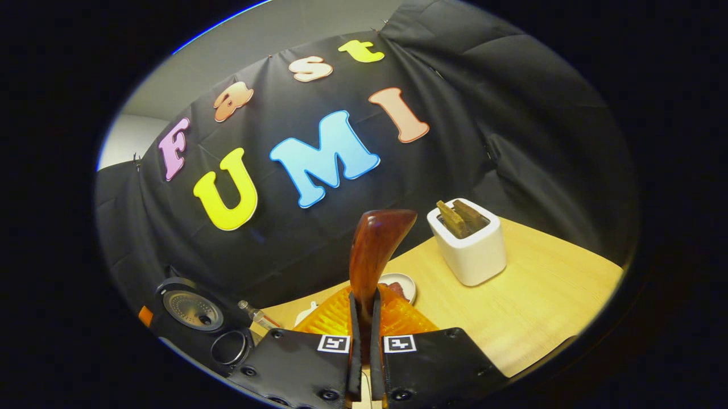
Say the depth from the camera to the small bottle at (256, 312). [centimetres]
43.5 centimetres
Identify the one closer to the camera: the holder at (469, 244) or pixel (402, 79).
the holder at (469, 244)
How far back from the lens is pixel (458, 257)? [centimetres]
31.9 centimetres
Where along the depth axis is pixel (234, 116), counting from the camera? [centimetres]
57.2 centimetres
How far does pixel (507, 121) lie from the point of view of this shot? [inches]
19.2 inches
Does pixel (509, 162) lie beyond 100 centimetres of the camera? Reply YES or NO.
NO
